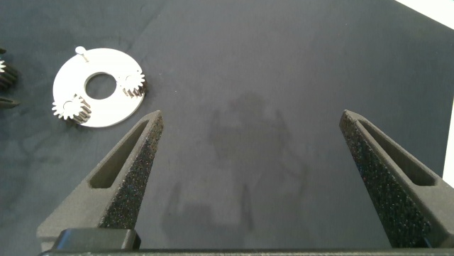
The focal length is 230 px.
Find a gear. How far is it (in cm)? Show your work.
Pixel: (73, 109)
Edge pixels: (68, 100), (76, 122)
Size in pixels = √((76 − 68)² + (122 − 100)²) = 23 px
Real size ≈ 3.3 cm
Depth = focal length × real size ÷ size in pixels = 230 × 3.3 ÷ 23 = 33.0 cm
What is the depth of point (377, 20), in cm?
50.5
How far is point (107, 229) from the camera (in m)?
0.064
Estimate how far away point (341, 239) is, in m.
0.360
